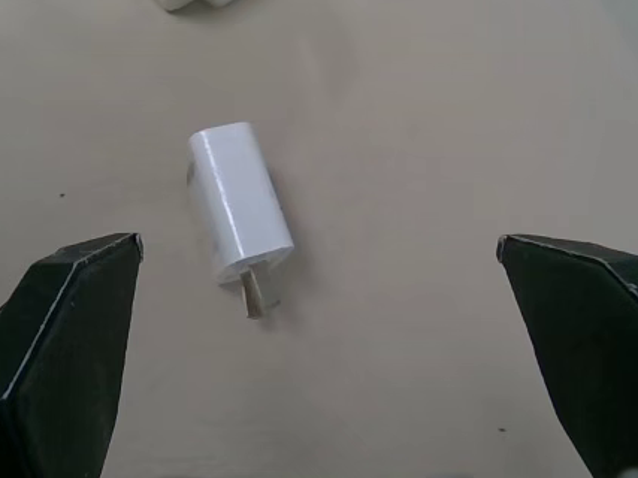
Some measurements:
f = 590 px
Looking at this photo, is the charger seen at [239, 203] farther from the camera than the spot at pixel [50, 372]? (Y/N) Y.
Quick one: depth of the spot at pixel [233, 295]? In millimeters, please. It's 214 millimeters away.
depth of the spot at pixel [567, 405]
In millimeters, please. Roughly 87 millimeters from the viewpoint.
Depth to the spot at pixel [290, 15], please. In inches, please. About 10.3 inches from the camera.
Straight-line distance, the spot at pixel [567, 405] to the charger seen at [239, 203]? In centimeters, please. Just about 12.7 centimeters.
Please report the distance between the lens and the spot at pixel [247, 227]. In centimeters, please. Around 19.2 centimeters.
